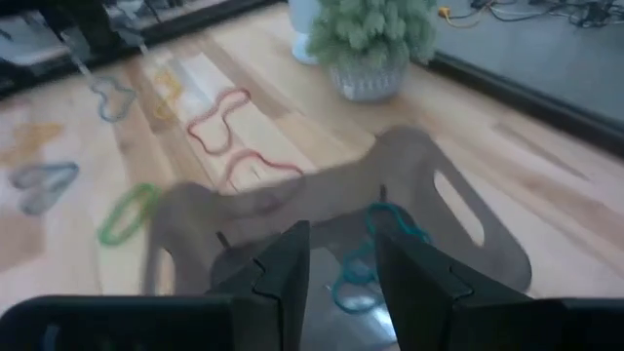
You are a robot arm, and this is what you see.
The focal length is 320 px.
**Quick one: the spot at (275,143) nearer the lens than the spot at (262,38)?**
yes

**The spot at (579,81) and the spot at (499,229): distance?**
Around 207.2 cm.

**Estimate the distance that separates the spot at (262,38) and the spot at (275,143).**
I'd say 30.3 cm.

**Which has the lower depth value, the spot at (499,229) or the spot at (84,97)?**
The spot at (499,229) is nearer.

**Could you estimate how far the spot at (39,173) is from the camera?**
The camera is 38.2 cm from the spot at (39,173).

